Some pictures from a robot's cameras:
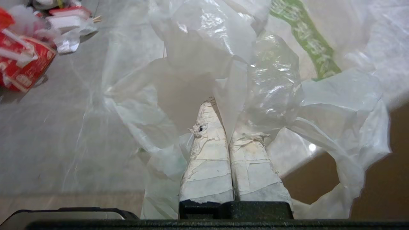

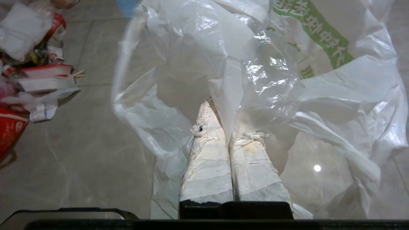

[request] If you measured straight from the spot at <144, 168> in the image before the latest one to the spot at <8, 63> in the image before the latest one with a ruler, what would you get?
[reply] Just about 26.7 inches.
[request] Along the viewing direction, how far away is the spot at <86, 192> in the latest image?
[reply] Approximately 28.1 inches.
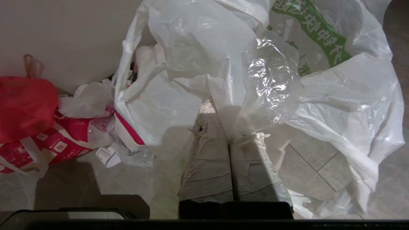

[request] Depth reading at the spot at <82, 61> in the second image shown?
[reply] 38.2 inches or so.
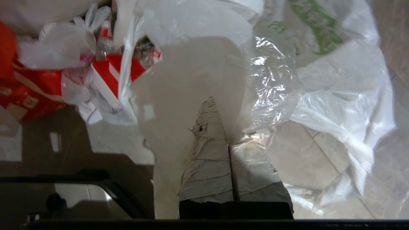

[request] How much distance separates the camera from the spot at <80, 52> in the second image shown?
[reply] The spot at <80, 52> in the second image shown sits about 39.3 inches away.
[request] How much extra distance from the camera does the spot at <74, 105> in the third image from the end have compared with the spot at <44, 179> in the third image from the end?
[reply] The spot at <74, 105> in the third image from the end is 4.9 inches farther back.
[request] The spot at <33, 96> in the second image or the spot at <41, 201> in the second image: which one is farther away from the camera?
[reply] Looks like the spot at <33, 96> in the second image.
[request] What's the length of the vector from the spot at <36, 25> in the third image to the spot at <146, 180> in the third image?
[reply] Looks like 22.8 inches.
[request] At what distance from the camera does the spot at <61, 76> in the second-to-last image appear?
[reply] Maybe 29.2 inches.
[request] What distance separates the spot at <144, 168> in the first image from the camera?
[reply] 29.1 inches, roughly.
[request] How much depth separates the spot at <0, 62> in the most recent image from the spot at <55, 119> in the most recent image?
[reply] Around 9.1 inches, I think.
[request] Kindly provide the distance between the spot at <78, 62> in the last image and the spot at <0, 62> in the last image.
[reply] The distance is about 7.0 inches.
